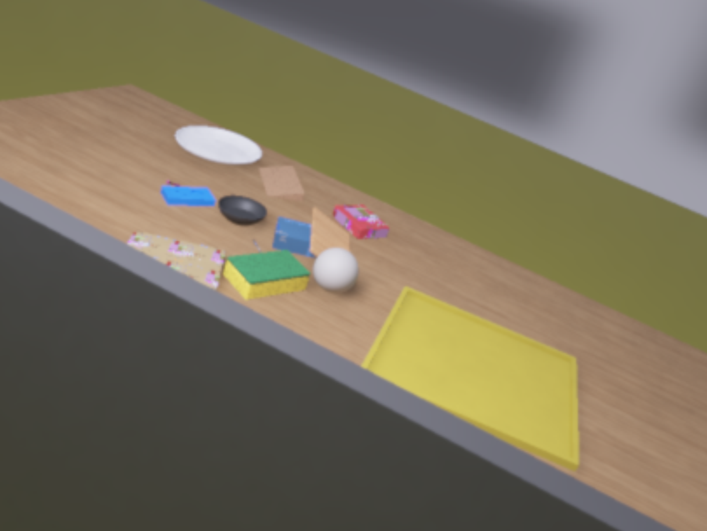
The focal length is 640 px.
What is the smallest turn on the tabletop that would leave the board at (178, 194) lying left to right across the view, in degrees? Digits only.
29
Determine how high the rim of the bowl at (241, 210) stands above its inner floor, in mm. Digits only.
18
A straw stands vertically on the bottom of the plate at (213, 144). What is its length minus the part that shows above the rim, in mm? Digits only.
15
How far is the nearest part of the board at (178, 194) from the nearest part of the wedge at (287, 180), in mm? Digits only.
115
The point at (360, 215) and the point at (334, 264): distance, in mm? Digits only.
271
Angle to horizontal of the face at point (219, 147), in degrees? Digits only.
0
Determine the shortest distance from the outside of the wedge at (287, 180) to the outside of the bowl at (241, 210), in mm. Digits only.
85
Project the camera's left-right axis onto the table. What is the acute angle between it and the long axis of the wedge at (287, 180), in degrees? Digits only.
75
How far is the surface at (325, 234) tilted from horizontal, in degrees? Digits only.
26
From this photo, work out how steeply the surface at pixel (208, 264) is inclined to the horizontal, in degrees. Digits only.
0
